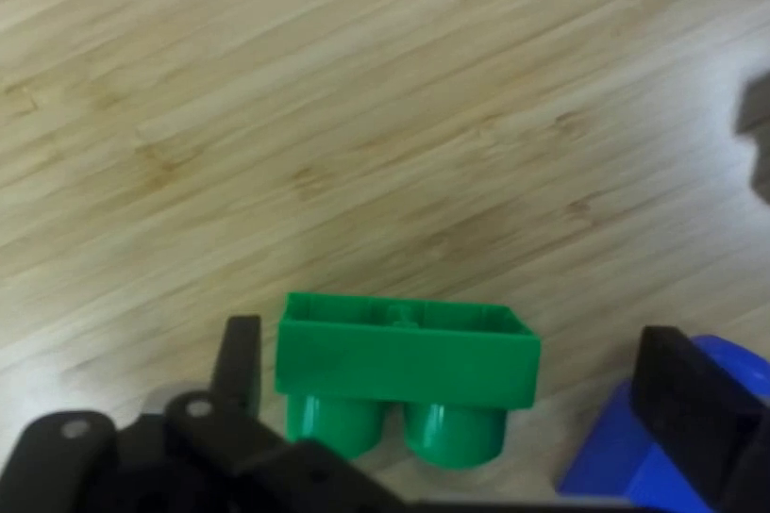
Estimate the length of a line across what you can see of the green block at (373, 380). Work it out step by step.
Real span ≈ 5.8 cm
Edges: (276, 374), (534, 390)
Span in the image = √((534 - 276)² + (390 - 374)²) = 258 px
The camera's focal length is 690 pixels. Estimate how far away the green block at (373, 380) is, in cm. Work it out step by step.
Distance from the camera = focal length · real span / span in the image = 690 · 5.8 / 258 = 15.5 cm
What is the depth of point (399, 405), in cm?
19.2
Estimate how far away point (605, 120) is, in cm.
18.8
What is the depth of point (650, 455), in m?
0.162
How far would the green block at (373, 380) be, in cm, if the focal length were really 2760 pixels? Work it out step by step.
Distance from the camera = focal length · real span / span in the image = 2760 · 5.8 / 258 = 62.0 cm
